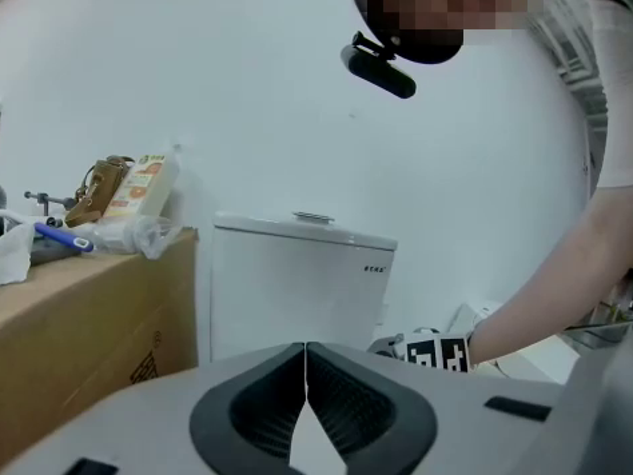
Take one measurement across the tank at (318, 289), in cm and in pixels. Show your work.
Real size ≈ 33.8 cm
Edges: (211, 286), (385, 292)
Apparent size = √((385 − 211)² + (292 − 286)²) = 174 px
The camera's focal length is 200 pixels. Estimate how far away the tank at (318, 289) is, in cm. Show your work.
Distance = focal length × real size / apparent size = 200 × 33.8 / 174 = 38.9 cm
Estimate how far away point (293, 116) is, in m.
0.503
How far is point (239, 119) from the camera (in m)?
0.483
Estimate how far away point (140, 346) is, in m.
0.267
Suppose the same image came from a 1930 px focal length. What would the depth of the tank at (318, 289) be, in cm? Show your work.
Distance = focal length × real size / apparent size = 1930 × 33.8 / 174 = 374.9 cm
